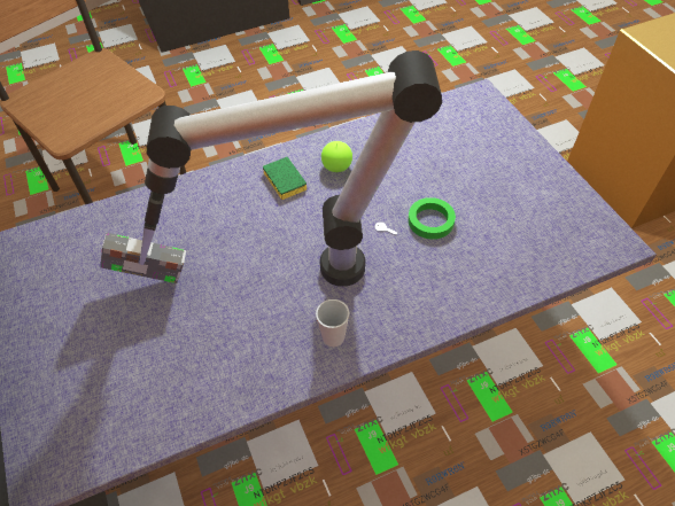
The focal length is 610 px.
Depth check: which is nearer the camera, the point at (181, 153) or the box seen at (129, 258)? The point at (181, 153)
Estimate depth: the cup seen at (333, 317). ~4.1 ft
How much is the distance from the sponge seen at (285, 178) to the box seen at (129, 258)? ~1.5 ft
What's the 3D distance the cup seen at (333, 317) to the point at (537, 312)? ~3.6 ft
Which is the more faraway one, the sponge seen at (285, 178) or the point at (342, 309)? The sponge seen at (285, 178)
